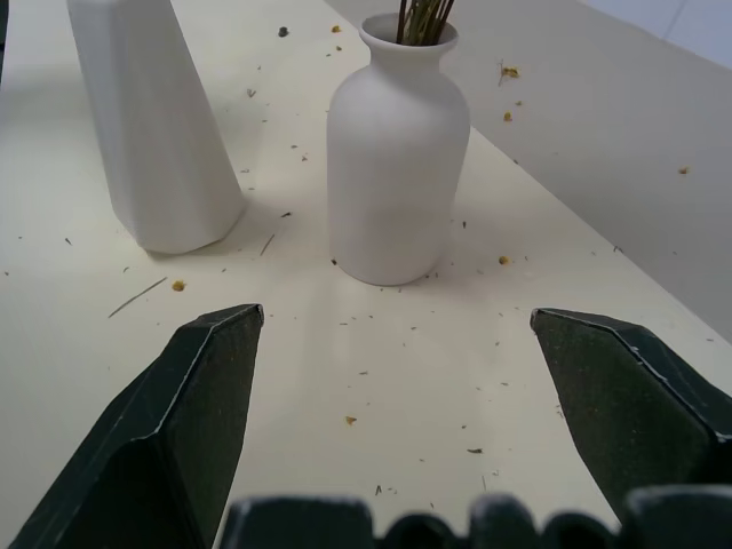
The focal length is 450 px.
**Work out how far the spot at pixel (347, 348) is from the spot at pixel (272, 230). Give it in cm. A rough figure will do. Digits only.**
11

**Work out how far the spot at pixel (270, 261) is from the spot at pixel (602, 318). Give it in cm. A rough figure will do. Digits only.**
23

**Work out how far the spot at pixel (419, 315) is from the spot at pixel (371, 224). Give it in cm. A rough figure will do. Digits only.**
6

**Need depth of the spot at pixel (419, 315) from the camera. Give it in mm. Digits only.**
273

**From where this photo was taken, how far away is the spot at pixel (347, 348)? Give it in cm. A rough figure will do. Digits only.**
25

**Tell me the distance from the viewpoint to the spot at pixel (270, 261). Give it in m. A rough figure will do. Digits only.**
0.29

